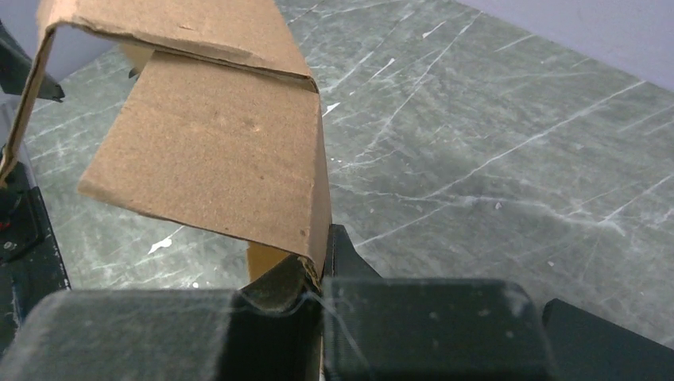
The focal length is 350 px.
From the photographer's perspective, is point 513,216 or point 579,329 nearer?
point 579,329

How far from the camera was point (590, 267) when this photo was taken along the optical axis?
1.086 feet

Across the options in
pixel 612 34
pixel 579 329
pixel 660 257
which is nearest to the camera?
pixel 579 329

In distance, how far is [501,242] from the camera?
0.360 m

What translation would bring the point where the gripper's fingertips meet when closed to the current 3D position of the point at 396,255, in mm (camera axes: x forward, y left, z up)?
(227, -63, -54)

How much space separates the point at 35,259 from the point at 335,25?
22.64 inches

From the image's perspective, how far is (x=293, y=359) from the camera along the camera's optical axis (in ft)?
0.192

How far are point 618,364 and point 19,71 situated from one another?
565mm

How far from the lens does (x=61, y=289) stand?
0.440 metres

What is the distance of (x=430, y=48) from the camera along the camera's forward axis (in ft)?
1.711

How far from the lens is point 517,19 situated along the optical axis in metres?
0.506

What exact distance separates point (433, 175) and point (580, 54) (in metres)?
0.273

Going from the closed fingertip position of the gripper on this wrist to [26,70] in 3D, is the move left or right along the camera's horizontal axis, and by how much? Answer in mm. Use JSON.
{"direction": "left", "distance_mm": 277}

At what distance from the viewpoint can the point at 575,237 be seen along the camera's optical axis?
348 mm

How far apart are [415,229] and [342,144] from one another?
0.507 ft

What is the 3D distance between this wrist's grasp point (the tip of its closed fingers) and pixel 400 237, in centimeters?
24.8

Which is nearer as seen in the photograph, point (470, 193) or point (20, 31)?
point (470, 193)

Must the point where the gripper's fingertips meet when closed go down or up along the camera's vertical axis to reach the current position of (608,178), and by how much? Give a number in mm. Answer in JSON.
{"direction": "up", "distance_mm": 29}

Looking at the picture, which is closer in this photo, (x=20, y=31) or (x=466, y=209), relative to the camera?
(x=466, y=209)

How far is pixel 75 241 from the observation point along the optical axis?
0.475 meters

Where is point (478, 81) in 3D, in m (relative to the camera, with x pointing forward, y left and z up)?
(0.471, -0.186, 0.148)

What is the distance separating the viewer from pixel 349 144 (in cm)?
46.2

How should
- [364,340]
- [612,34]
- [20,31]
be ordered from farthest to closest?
[20,31], [612,34], [364,340]

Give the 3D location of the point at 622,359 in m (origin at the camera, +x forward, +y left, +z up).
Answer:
(0.272, -0.223, -0.136)

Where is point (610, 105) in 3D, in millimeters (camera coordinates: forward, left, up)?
(413, -324, 101)

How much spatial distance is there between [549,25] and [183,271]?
0.585 m

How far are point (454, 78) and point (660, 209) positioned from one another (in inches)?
10.91
